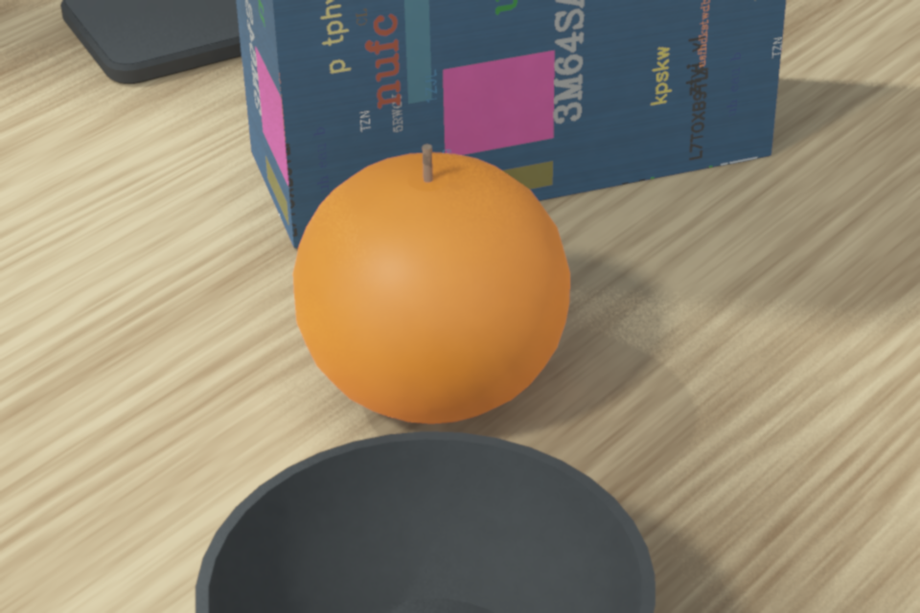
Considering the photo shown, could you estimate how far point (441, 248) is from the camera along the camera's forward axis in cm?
47.3

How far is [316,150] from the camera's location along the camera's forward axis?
56.6cm

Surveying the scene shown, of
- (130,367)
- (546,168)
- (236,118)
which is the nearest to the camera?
(130,367)

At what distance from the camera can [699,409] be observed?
0.519 metres

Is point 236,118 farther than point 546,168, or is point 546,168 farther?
point 236,118

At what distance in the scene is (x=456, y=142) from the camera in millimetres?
580

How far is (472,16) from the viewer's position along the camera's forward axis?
1.825ft

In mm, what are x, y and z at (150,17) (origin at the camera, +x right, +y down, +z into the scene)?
(-115, -108, 694)

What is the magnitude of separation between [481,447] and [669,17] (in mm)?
187

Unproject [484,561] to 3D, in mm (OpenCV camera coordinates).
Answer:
(6, 63, 457)

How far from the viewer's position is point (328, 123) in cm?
56.2

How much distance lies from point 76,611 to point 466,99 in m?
0.204

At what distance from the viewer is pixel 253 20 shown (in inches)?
22.52

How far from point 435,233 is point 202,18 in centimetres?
25.3

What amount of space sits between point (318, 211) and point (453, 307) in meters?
0.053

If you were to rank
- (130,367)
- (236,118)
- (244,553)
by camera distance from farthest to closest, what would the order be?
(236,118), (130,367), (244,553)

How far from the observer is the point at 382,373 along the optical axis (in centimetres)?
48.0

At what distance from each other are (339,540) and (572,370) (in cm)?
10.8

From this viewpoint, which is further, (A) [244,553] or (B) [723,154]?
(B) [723,154]

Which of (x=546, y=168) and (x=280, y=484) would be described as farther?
(x=546, y=168)

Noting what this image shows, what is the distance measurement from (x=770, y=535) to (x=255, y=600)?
0.135 meters

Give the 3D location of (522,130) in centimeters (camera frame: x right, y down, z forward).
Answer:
(2.0, -5.5, 58.6)

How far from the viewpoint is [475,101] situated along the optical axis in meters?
0.574
